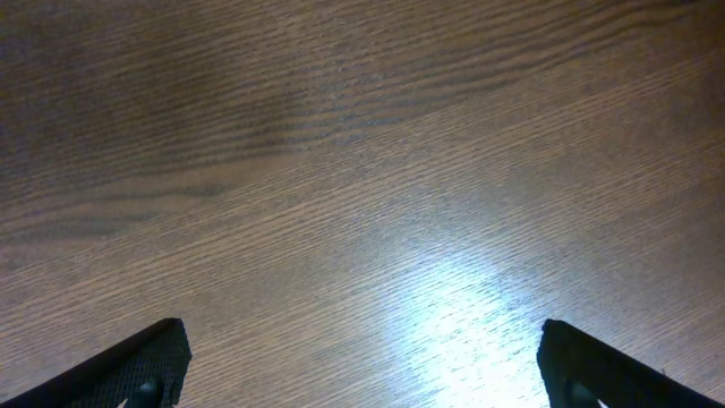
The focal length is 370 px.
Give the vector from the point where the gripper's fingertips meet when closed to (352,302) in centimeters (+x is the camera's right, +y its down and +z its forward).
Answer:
(-0.3, 1.8, 10.2)

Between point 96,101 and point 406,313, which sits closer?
point 96,101

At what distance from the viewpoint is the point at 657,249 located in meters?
0.232

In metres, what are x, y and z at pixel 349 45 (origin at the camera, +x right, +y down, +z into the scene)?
(-0.005, -0.079, 0.184)

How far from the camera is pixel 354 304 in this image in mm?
197

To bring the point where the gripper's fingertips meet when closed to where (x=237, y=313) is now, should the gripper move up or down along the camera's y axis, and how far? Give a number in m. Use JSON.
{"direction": "down", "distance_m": 0.021}

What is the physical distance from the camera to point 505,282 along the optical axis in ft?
0.698

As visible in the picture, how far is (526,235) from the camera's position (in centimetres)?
21.3

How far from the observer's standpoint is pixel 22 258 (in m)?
0.165

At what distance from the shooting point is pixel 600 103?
0.215 meters

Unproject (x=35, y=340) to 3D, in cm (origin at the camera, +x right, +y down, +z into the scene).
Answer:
(-15.0, 6.4, 16.9)

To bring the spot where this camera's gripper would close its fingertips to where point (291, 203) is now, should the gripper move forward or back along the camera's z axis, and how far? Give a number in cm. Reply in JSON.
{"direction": "forward", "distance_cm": 9.1}

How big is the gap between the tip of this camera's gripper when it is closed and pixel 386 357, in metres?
0.120

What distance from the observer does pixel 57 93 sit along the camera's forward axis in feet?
0.531

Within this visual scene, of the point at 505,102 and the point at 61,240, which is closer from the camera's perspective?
the point at 61,240

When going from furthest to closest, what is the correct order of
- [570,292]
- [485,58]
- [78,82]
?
1. [570,292]
2. [485,58]
3. [78,82]

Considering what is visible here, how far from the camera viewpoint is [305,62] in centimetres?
18.1

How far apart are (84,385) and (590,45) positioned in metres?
0.263

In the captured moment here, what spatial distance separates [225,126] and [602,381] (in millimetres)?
169

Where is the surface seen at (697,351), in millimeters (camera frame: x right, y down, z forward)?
(227, 100, 245)

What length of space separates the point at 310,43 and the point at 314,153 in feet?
0.177

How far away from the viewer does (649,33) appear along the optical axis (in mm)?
217

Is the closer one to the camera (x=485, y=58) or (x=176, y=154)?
(x=176, y=154)

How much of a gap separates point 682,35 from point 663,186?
0.092m

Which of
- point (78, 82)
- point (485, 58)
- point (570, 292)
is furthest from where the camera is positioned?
point (570, 292)

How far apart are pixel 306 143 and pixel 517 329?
6.40 inches

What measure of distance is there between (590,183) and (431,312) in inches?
4.85
